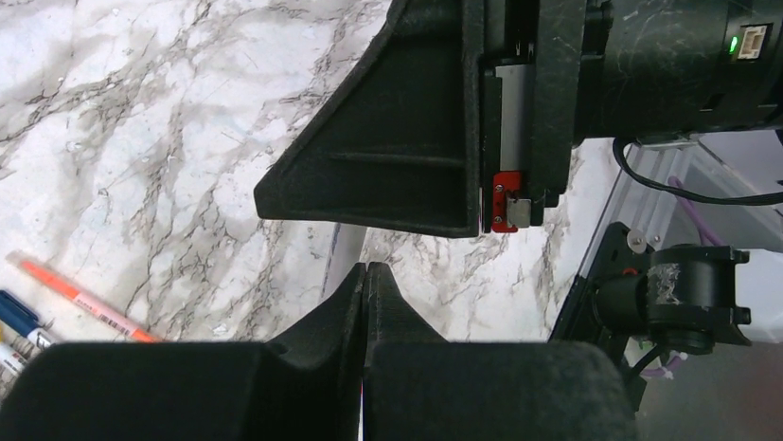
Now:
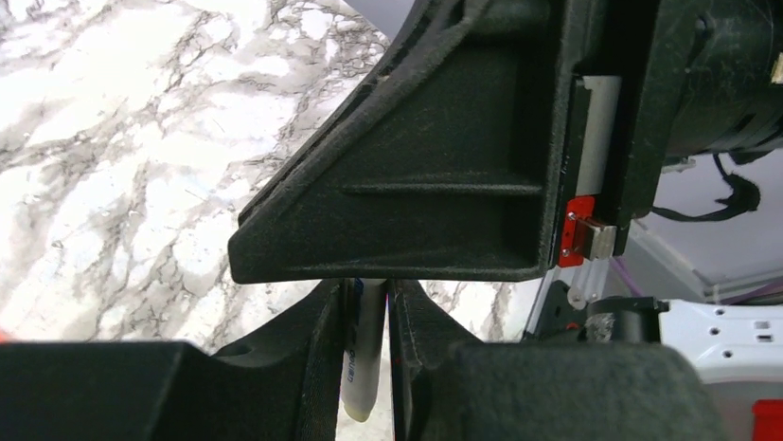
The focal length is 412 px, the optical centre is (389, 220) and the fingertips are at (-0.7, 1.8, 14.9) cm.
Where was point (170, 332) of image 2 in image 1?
[217, 277]
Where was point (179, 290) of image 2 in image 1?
[222, 236]
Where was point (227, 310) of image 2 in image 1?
[271, 256]
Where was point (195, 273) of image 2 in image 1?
[237, 219]
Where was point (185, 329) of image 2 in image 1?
[230, 275]
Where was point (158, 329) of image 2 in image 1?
[205, 274]
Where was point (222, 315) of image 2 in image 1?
[266, 260]
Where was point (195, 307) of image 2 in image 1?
[239, 253]
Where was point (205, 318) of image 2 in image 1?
[250, 263]
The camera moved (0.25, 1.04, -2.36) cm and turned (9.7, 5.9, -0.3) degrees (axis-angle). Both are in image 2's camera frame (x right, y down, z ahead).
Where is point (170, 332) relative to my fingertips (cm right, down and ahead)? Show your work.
In image 1: (217, 277)
Lens distortion: small
Without the rotation = (217, 277) rotated by (-9.7, -5.9, 0.3) degrees = (156, 354)
Parallax in y = 354 - 332 = 22 px
Pixels from centre = 354 - 220 = 134 px
Depth = (focal length · move down - pixels from centre · move ahead) / parallax = (412 · 1.04 - 134 · (-2.36)) / 22 = (428.48 - (-316.24)) / 22 = 744.72 / 22 = 33.9 cm
Right of the camera ≈ -18.2 cm
Down from the camera ≈ 9.3 cm
Offset = (right, down, depth) - fingertips = (-18.2, 9.3, 33.9) - (-0.7, 1.8, 14.9) = (-17.5, 7.5, 19.0) cm
Would closing now pinch that exact spot? no
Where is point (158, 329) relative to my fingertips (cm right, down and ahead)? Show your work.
In image 1: (205, 274)
Lens distortion: small
Without the rotation = (205, 274) rotated by (-9.7, -5.9, 0.3) degrees = (142, 351)
Parallax in y = 351 - 329 = 22 px
Pixels from centre = 351 - 220 = 131 px
Depth = (focal length · move down - pixels from centre · move ahead) / parallax = (412 · 1.04 - 131 · (-2.36)) / 22 = (428.48 - (-309.16)) / 22 = 737.64 / 22 = 33.5 cm
Right of the camera ≈ -19.0 cm
Down from the camera ≈ 9.0 cm
Offset = (right, down, depth) - fingertips = (-19.0, 9.0, 33.5) - (-0.7, 1.8, 14.9) = (-18.3, 7.2, 18.6) cm
Would closing now pinch that exact spot? no
